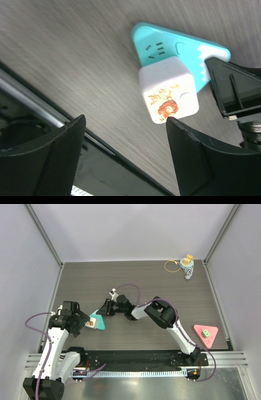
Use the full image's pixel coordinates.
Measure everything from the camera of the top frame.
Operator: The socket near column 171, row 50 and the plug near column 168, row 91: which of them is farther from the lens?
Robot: The socket
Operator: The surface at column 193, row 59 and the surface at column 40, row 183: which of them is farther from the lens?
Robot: The surface at column 193, row 59
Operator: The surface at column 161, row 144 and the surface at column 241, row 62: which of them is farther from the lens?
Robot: The surface at column 161, row 144
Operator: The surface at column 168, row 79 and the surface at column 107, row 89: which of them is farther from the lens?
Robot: The surface at column 107, row 89
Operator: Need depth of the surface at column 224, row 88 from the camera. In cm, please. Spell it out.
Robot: Twenty-two centimetres
